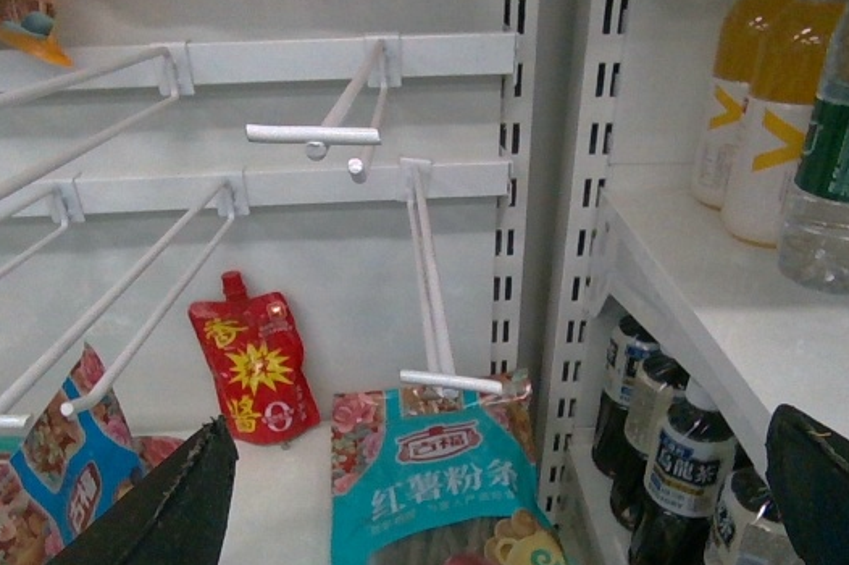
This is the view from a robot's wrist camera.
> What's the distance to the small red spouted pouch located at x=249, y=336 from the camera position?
around 23.5 in
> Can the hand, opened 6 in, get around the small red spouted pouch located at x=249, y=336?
yes
